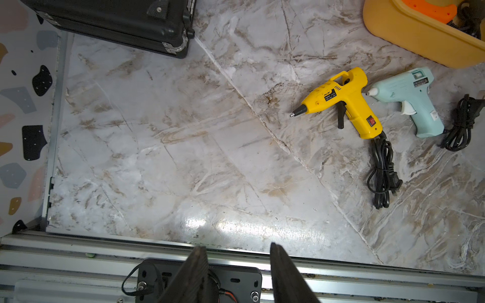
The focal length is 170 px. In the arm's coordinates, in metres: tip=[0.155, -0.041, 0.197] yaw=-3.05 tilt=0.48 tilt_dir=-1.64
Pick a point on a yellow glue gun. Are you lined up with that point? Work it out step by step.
Yellow glue gun: pixel (331, 94)
Going straight down, the gripper lands at: (230, 190)
Error right in the image ≈ 0.157 m
Error up in the image ≈ 0.145 m
Image right, in the arm's axes = (cos(yaw), sin(yaw)) = (cos(-3.05), sin(-3.05)) = (-0.996, -0.091)
Image up, in the arm's axes = (-sin(yaw), cos(yaw)) = (0.091, -0.996)
Move = error right × image right + error up × image up = 0.157 × (-0.996, -0.091) + 0.145 × (0.091, -0.996) = (-0.143, -0.159) m
Target = tip + move = (0.155, -0.041) + (-0.143, -0.159) = (0.012, -0.200) m
Length of the move = √((-0.143)² + (-0.159)²) = 0.214 m
Lined up (within 0.02 m)? 0.214 ≥ 0.02, so no
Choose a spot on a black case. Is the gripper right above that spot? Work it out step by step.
Black case: pixel (150, 25)
Going straight down, the gripper lands at: (230, 190)
Error right in the image ≈ -0.103 m
Error up in the image ≈ 0.211 m
Image right, in the arm's axes = (cos(yaw), sin(yaw)) = (cos(-3.05), sin(-3.05)) = (-0.996, -0.091)
Image up, in the arm's axes = (-sin(yaw), cos(yaw)) = (0.091, -0.996)
Move = error right × image right + error up × image up = -0.103 × (-0.996, -0.091) + 0.211 × (0.091, -0.996) = (0.122, -0.201) m
Target = tip + move = (0.155, -0.041) + (0.122, -0.201) = (0.277, -0.242) m
Length of the move = √(0.122² + (-0.201)²) = 0.235 m
Lined up (within 0.02 m)? 0.235 ≥ 0.02, so no
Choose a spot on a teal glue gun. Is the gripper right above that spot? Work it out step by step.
Teal glue gun: pixel (405, 89)
Going straight down, the gripper lands at: (230, 190)
Error right in the image ≈ 0.281 m
Error up in the image ≈ 0.156 m
Image right, in the arm's axes = (cos(yaw), sin(yaw)) = (cos(-3.05), sin(-3.05)) = (-0.996, -0.091)
Image up, in the arm's axes = (-sin(yaw), cos(yaw)) = (0.091, -0.996)
Move = error right × image right + error up × image up = 0.281 × (-0.996, -0.091) + 0.156 × (0.091, -0.996) = (-0.266, -0.181) m
Target = tip + move = (0.155, -0.041) + (-0.266, -0.181) = (-0.111, -0.222) m
Length of the move = √((-0.266)² + (-0.181)²) = 0.322 m
Lined up (within 0.02 m)? 0.322 ≥ 0.02, so no
